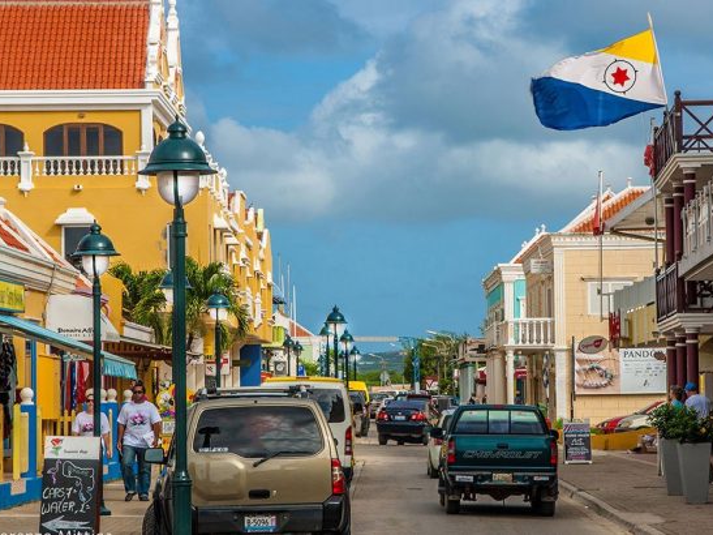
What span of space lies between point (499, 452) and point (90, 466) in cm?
788

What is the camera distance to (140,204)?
5650 cm

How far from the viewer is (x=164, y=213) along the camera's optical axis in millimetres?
56934

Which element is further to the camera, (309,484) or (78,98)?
(78,98)

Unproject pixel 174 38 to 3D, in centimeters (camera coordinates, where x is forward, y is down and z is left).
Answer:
(6650, -896, 715)

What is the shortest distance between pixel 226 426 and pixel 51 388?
18293 mm

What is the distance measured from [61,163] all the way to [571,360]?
23.5 m

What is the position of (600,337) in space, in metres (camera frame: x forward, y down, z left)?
(68.60, 2.82, -9.87)

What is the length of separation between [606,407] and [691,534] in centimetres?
4812

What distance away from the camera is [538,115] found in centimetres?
3144

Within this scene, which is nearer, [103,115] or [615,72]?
[615,72]

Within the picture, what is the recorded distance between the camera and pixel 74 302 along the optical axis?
110ft

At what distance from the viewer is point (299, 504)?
1635 centimetres

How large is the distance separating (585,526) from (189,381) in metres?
39.8

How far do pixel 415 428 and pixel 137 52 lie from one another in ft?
55.5

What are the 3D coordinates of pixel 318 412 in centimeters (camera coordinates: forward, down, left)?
(1682, 144, 37)

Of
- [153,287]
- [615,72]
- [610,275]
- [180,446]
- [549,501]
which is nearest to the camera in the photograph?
[180,446]

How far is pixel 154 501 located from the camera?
1752 centimetres

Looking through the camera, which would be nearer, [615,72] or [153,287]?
[615,72]

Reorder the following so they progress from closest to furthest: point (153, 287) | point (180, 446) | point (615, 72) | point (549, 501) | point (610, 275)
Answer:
point (180, 446) < point (549, 501) < point (615, 72) < point (153, 287) < point (610, 275)

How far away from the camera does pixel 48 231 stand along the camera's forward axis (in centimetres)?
5590

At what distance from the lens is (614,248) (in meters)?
68.9

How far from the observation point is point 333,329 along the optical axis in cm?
5592
